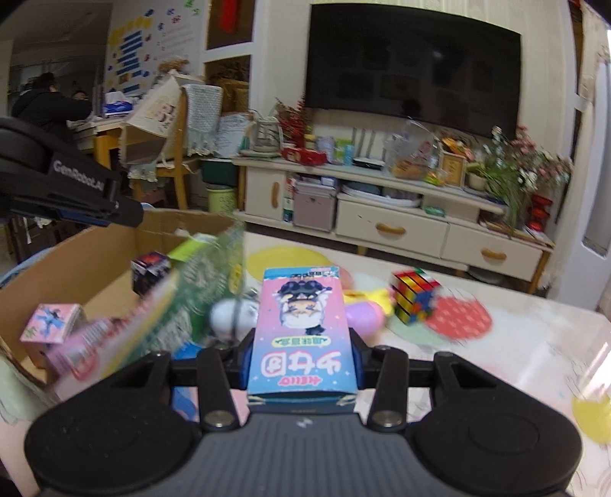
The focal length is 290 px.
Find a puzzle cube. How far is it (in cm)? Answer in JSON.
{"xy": [414, 287], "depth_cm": 32.0}
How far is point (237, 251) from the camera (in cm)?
33.2
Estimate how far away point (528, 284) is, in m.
1.122
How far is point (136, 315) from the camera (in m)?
0.176
